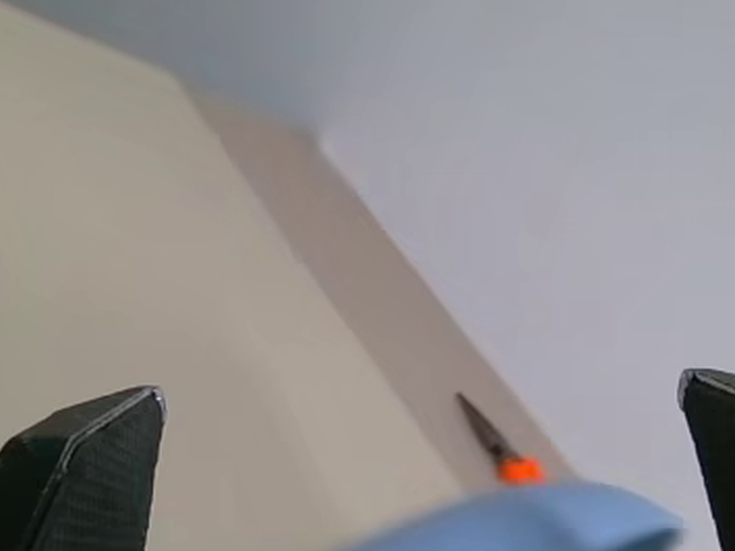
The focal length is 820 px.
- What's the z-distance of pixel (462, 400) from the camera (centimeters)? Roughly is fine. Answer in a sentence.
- The distance between the lens and pixel (462, 400) is 67 cm.
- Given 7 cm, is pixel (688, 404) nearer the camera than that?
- nope
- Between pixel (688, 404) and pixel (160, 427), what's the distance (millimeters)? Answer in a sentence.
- distance from pixel (688, 404) to pixel (160, 427) is roughly 66 mm
